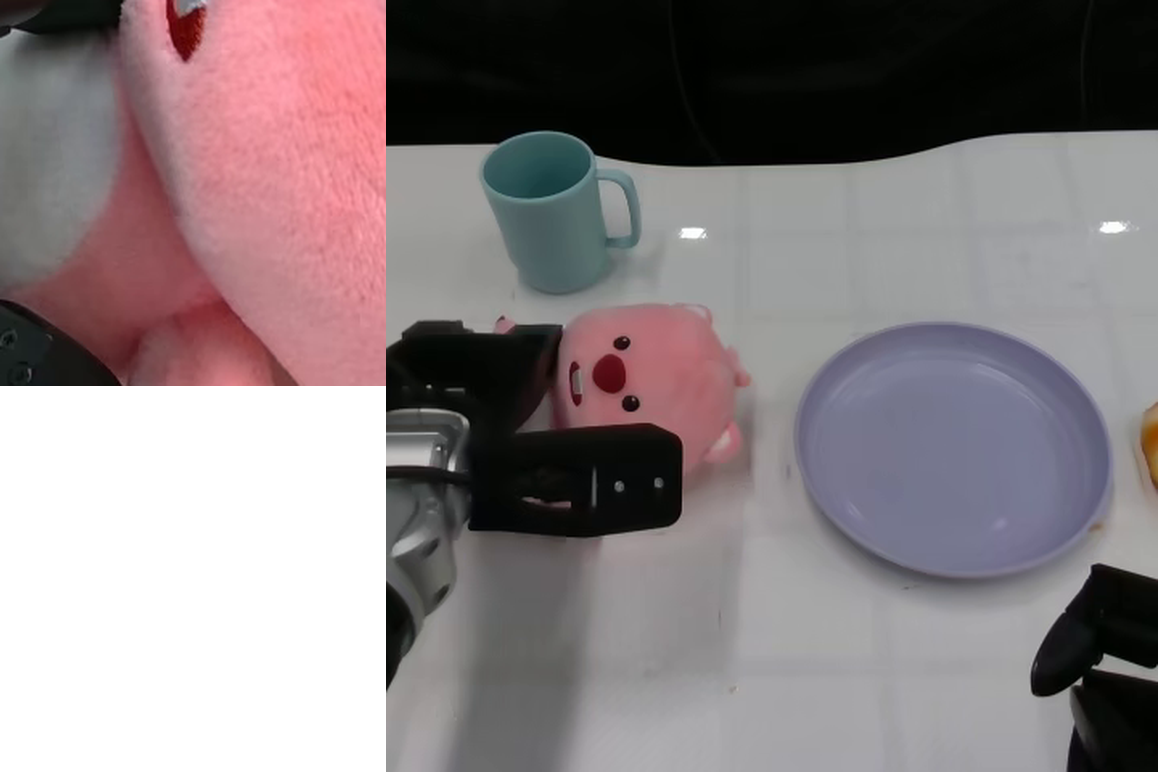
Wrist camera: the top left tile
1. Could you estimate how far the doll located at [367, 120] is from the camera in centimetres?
8 centimeters.
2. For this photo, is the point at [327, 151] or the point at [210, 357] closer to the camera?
The point at [327, 151].
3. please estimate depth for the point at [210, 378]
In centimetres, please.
11 centimeters.
